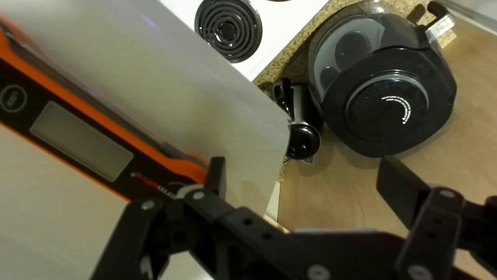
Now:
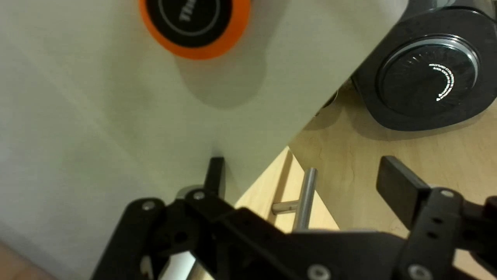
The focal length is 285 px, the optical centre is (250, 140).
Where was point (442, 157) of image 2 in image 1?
[432, 170]
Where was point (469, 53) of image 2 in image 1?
[410, 79]
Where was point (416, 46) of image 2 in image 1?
[364, 88]
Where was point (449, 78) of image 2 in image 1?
[404, 104]
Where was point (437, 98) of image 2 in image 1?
[402, 121]
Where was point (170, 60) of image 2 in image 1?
hidden
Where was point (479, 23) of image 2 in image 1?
[406, 54]
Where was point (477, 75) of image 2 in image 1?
[426, 94]
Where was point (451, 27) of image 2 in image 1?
[386, 64]
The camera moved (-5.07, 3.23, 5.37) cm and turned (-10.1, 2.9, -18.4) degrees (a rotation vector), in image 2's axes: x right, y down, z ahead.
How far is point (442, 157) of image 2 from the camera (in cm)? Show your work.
Match in image 1: (432, 170)
Lens distortion: small
Without the rotation = (432, 170) rotated by (10.1, -2.9, 18.4) degrees = (399, 171)
Parallax in x = 399 - 442 = -43 px
Pixels from centre = 399 - 250 = 149 px
Depth = (focal length * move right - pixels from centre * move ahead) / parallax = (285 * (-5.07) - 149 * 5.37) / (-43) = (-1444.95 - 800.13) / (-43) = -2245.08 / (-43) = 52.2 cm
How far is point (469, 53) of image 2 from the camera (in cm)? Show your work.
Match in image 1: (410, 79)
Lens distortion: small
Without the rotation = (410, 79) rotated by (10.1, -2.9, 18.4) degrees = (416, 81)
Parallax in x = 416 - 469 = -53 px
Pixels from centre = 416 - 250 = 166 px
Depth = (focal length * move right - pixels from centre * move ahead) / parallax = (285 * (-5.07) - 166 * 5.37) / (-53) = (-1444.95 - 891.42) / (-53) = -2336.37 / (-53) = 44.1 cm
